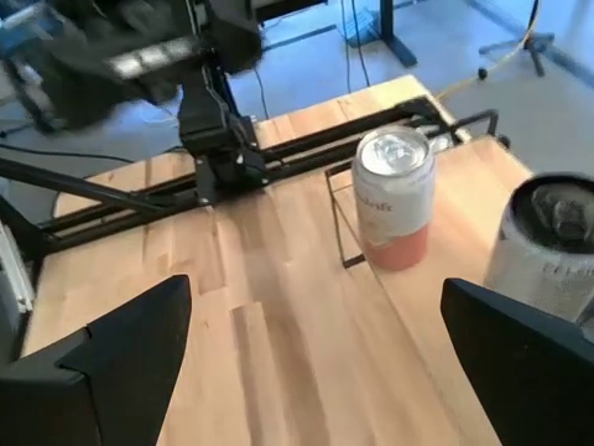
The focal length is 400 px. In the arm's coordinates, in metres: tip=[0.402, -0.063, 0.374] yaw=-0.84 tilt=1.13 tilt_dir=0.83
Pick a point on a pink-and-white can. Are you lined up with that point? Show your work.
Pink-and-white can: at (392, 197)
Going straight down, the gripper lands: below the image
Gap right in the image ≈ 0.040 m
Gap up in the image ≈ 0.160 m
Image right, in the arm's axes = (cos(yaw), sin(yaw)) = (cos(-0.84), sin(-0.84)) = (0.667, -0.745)
Image up, in the arm's axes = (-sin(yaw), cos(yaw)) = (0.745, 0.667)
Move = gap right · image right + gap up · image up = 0.040 · (0.667, -0.745) + 0.160 · (0.745, 0.667) = (0.146, 0.077) m
Goal = tip + move = (0.402, -0.063) + (0.146, 0.077) = (0.548, 0.014) m
Length of the move = √(0.146² + 0.077²) = 0.165 m
Lined up (within 0.02 m)? 0.165 ≥ 0.02, so no
